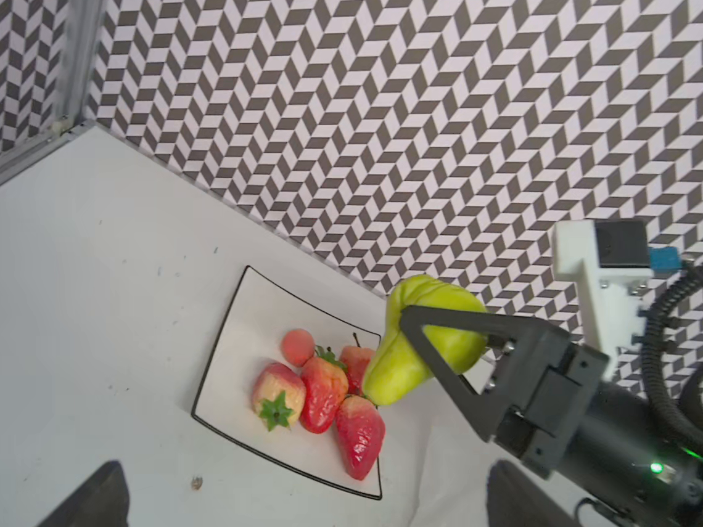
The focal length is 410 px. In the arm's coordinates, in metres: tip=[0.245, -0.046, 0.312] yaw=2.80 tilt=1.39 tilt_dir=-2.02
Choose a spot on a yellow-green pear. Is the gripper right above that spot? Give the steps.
Yellow-green pear: at (396, 373)
Spot straight below the gripper: below the picture
Error right in the picture ≈ 0.120 m
Error up in the picture ≈ 0.113 m
Picture right, in the arm's axes = (cos(yaw), sin(yaw)) = (cos(2.80), sin(2.80)) = (-0.942, 0.335)
Picture up, in the arm's axes = (-sin(yaw), cos(yaw)) = (-0.335, -0.942)
Move = error right × picture right + error up × picture up = 0.120 × (-0.942, 0.335) + 0.113 × (-0.335, -0.942) = (-0.151, -0.066) m
Goal = tip + move = (0.245, -0.046) + (-0.151, -0.066) = (0.094, -0.112) m
Length of the move = √((-0.151)² + (-0.066)²) = 0.165 m
Lined up (within 0.02 m)? 0.165 ≥ 0.02, so no
